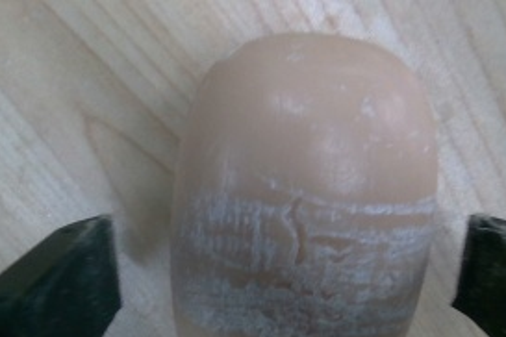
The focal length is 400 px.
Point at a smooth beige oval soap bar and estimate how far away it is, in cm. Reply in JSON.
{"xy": [306, 186], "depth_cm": 6.5}
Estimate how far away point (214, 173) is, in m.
0.07
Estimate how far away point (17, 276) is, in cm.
6.2
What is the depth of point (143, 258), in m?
0.11
